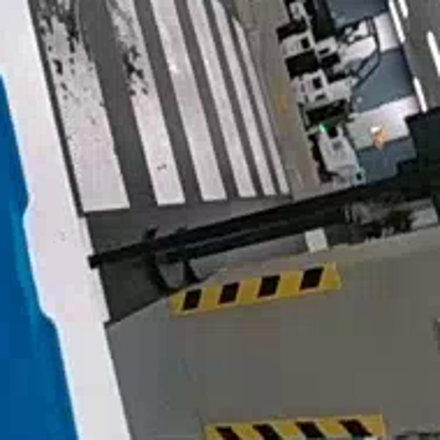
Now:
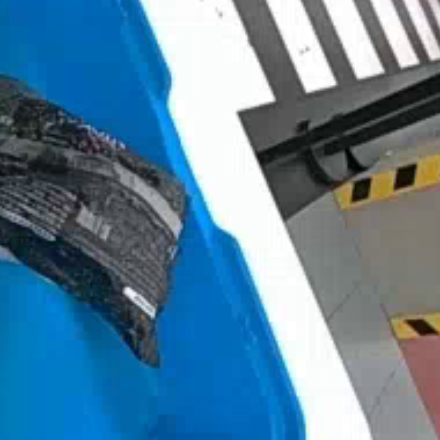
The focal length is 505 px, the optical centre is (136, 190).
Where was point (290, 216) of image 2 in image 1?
[126, 315]
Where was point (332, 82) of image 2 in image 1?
[181, 199]
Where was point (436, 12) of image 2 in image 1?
[273, 156]
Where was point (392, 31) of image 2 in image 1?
[237, 165]
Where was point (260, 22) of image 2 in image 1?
[127, 136]
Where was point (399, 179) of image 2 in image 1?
[224, 294]
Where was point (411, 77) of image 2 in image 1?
[247, 206]
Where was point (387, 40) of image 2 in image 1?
[232, 172]
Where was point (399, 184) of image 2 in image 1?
[223, 299]
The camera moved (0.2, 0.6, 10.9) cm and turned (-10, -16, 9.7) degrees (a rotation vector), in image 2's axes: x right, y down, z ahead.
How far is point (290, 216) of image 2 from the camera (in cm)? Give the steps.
In image 1: (126, 315)
Lens distortion: small
Without the rotation = (126, 315) rotated by (10, 16, -9.7) degrees = (282, 215)
Parallax in x = 282 - 290 = -8 px, too small to triangulate
Depth ≈ 191.7 cm
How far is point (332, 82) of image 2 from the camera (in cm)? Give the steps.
In image 1: (181, 199)
Lens distortion: small
Without the rotation = (181, 199) rotated by (10, 16, -9.7) degrees = (325, 87)
Parallax in x = 325 - 332 = -7 px, too small to triangulate
Depth ≈ 259.0 cm
